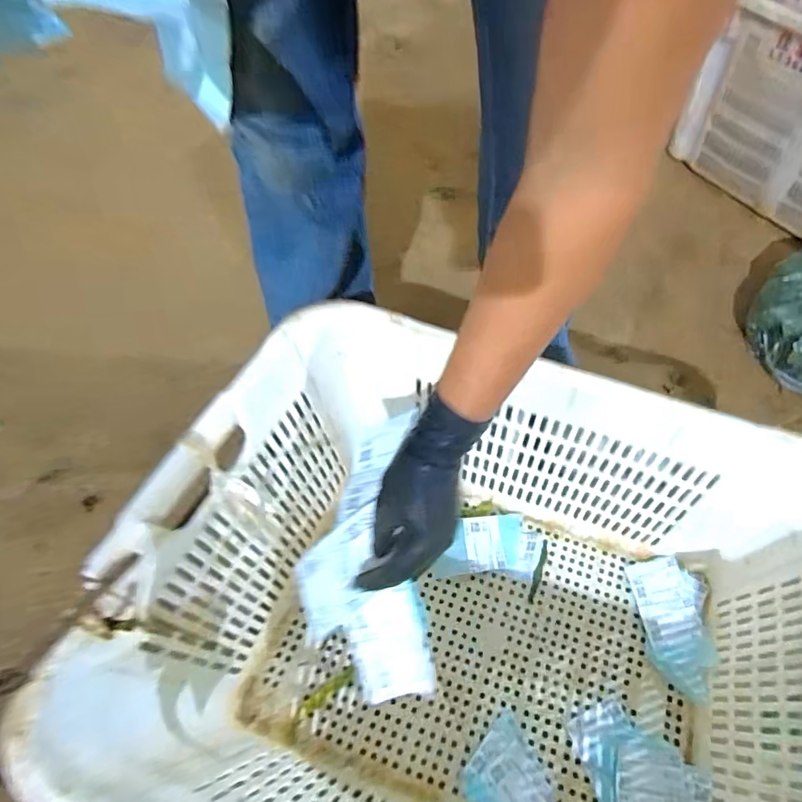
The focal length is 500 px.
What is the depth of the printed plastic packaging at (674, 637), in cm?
64.4
